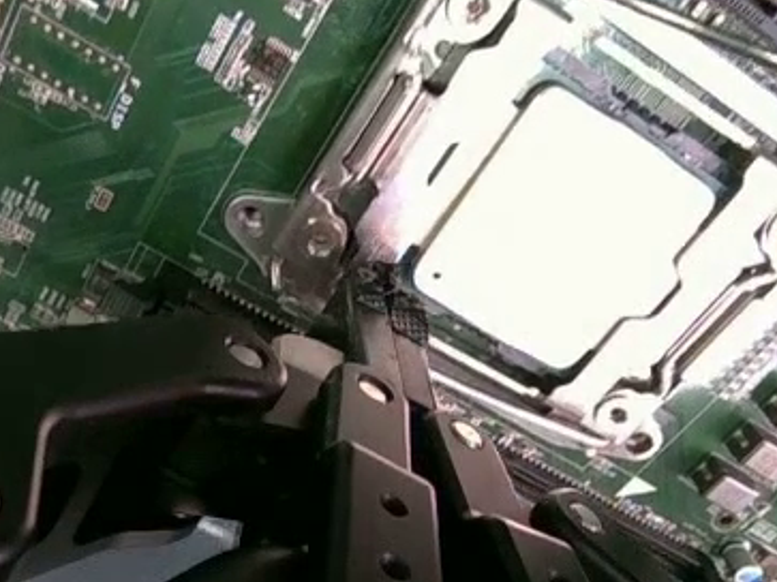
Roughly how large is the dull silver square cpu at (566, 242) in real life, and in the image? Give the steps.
Actual span: about 4.3 cm
Edges: (499, 341), (641, 135)
Apparent span = sqrt((641 - 499)^2 + (341 - 135)^2) = 250 px
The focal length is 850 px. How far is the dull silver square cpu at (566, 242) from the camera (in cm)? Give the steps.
Distance = focal length * actual span / apparent span = 850 * 4.3 / 250 = 14.6 cm
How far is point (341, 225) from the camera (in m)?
0.151
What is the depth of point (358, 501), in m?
0.090
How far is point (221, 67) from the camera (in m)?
0.144
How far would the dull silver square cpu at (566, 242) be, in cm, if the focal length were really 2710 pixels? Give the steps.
Distance = focal length * actual span / apparent span = 2710 * 4.3 / 250 = 46.6 cm
